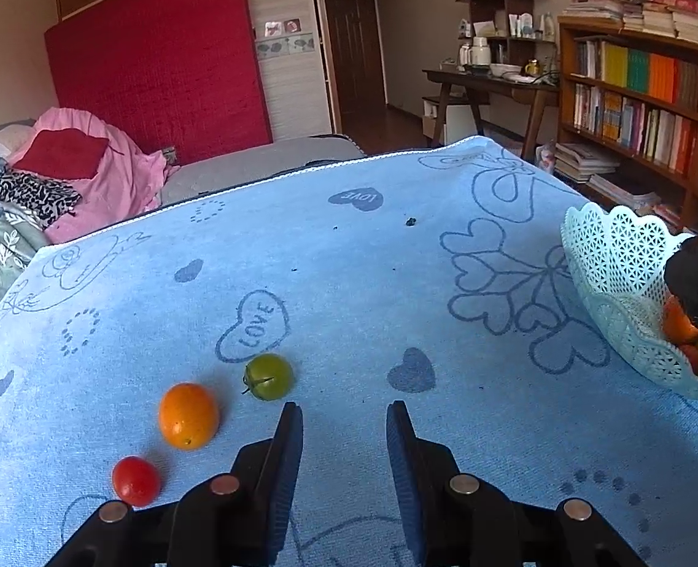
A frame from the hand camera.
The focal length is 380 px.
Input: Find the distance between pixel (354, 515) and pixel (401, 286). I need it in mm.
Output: Around 185 mm.
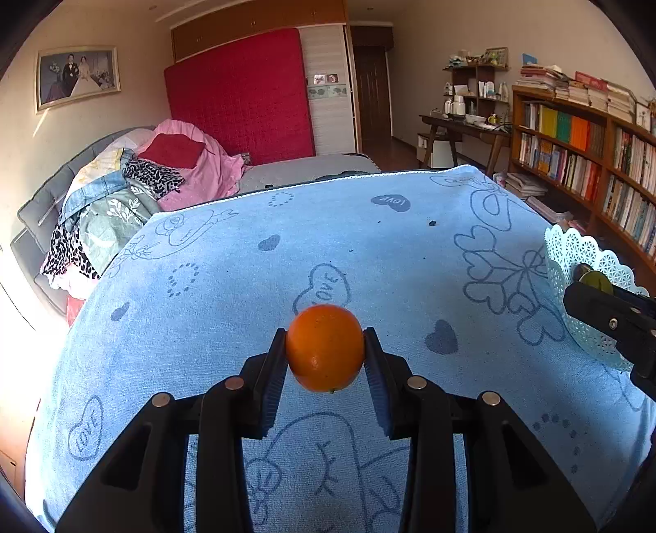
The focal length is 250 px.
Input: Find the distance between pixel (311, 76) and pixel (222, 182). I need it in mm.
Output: Around 2121 mm.
